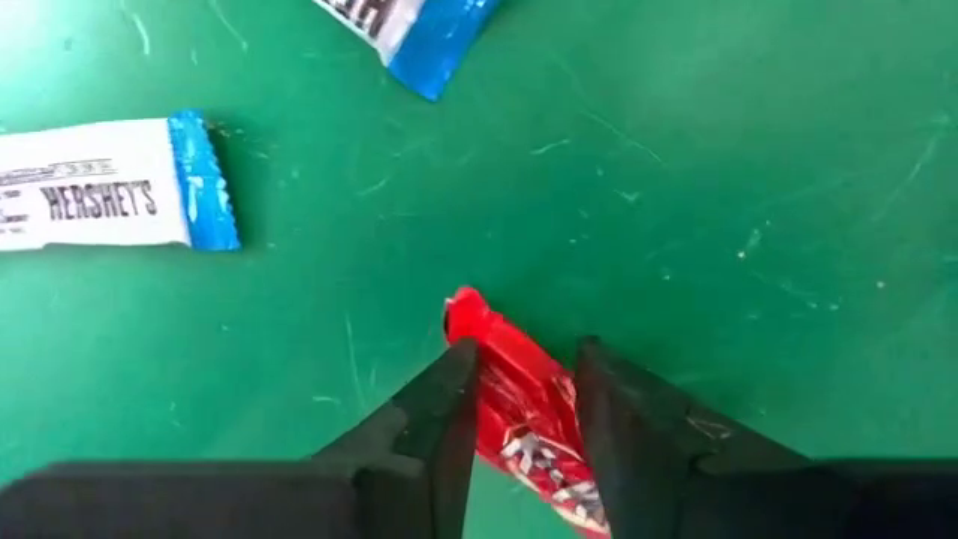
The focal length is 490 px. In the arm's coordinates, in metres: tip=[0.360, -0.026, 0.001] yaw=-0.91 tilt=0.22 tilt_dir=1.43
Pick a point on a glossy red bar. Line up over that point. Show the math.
Glossy red bar: pixel (526, 419)
Spot straight below the gripper: (528, 358)
Gap right in the picture: about 0.000 m
Gap up in the picture: about -0.014 m
Picture right, in the arm's axes = (cos(yaw), sin(yaw)) = (cos(-0.91), sin(-0.91)) = (0.614, -0.790)
Picture up, in the arm's axes = (-sin(yaw), cos(yaw)) = (0.790, 0.614)
Move = gap right * picture right + gap up * picture up = 0.000 * (0.614, -0.790) + (-0.014) * (0.790, 0.614) = (-0.011, -0.009) m
Target = tip + move = (0.360, -0.026) + (-0.011, -0.009) = (0.349, -0.035) m
Length of the move = sqrt((-0.011)^2 + (-0.009)^2) = 0.014 m
Lined up already (within 0.02 m)? 0.014 < 0.02, so yes
